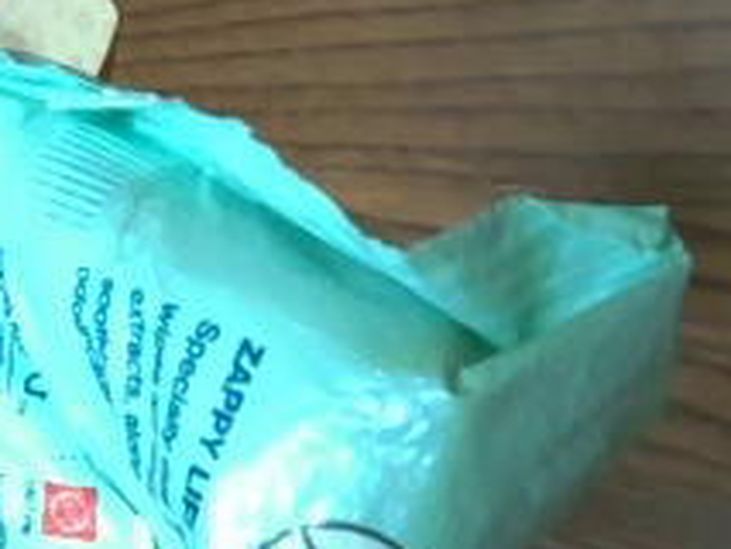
* **which farther the spot at (324,324) or the spot at (60,526):** the spot at (60,526)
* **the spot at (29,341) z-depth:** 10 cm
* **the spot at (15,516) camera range:** 11 cm
* **spatial distance the spot at (489,156) to the spot at (152,166):** 15 cm
